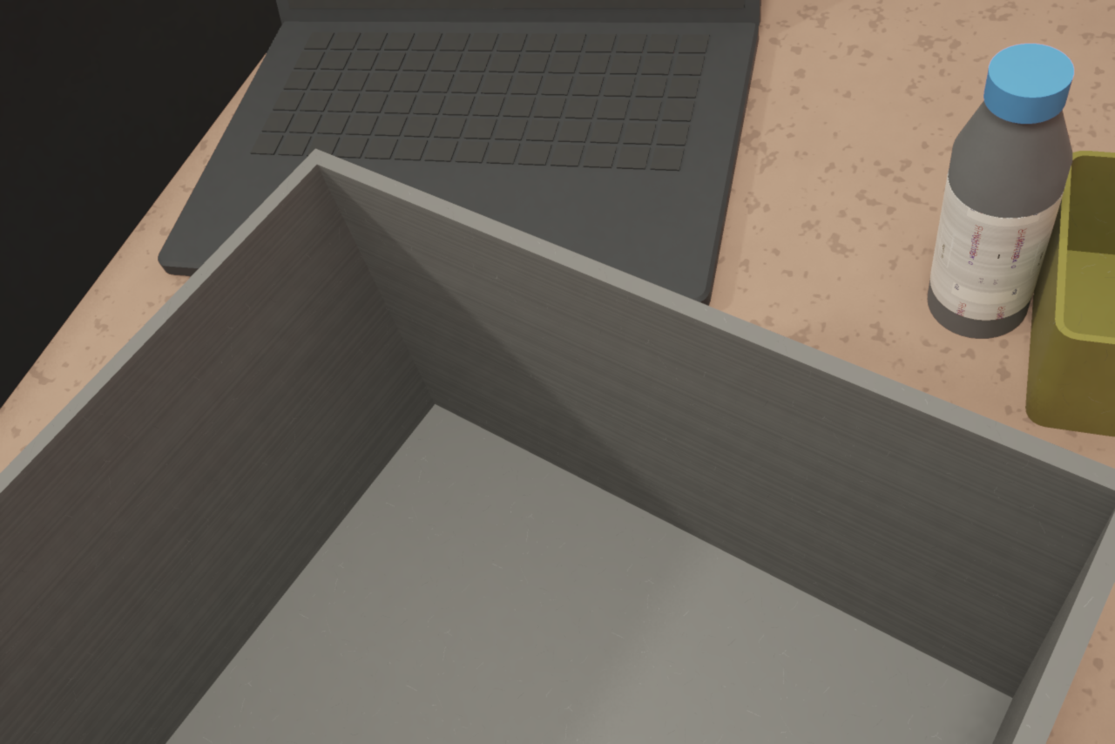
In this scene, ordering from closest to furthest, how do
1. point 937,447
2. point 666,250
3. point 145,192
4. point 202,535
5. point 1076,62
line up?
point 937,447 → point 202,535 → point 666,250 → point 1076,62 → point 145,192

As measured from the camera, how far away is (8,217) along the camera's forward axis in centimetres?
69.9

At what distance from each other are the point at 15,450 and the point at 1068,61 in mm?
531

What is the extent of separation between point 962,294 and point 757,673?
19.5cm

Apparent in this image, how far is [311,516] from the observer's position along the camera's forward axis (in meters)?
0.487

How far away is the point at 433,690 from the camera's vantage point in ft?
1.493

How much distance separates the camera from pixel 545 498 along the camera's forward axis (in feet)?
1.632

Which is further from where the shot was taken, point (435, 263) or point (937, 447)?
point (435, 263)

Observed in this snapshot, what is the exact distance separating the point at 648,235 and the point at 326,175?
208mm

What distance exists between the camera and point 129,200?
792 millimetres

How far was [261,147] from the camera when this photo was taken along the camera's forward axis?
65.6cm

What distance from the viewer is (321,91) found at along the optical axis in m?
0.679

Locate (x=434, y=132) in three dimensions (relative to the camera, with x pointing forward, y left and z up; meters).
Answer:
(0.638, 0.073, 0.141)

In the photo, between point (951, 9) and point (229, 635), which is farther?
point (951, 9)

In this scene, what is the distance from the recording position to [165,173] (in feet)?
2.693

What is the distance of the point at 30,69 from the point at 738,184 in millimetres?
456

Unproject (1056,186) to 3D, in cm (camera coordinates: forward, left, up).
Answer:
(43.1, -19.9, 7.4)

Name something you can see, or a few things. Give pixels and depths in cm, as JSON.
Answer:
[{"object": "laptop", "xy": [505, 121], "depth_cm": 63.2}]
